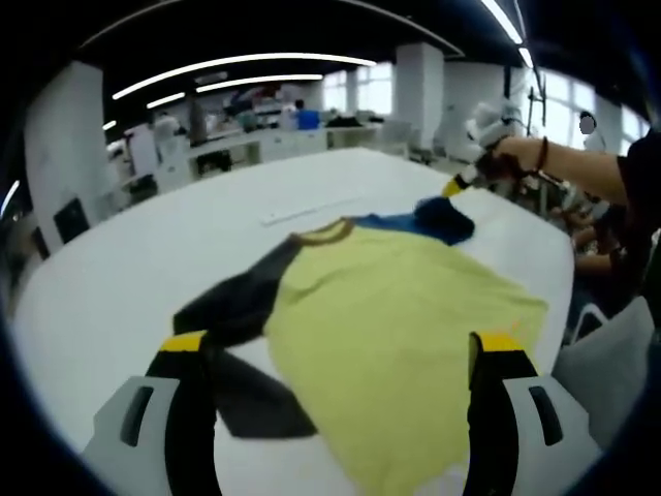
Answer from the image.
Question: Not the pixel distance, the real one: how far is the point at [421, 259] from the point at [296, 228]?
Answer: About 0.26 metres.

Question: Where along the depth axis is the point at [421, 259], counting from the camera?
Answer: About 0.35 metres.

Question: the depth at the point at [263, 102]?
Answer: About 5.08 metres.

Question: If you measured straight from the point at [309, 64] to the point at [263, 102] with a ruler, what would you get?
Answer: About 1.82 metres.

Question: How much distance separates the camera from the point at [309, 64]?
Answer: About 4.91 metres.

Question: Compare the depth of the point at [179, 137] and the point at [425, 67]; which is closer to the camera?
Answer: The point at [179, 137].

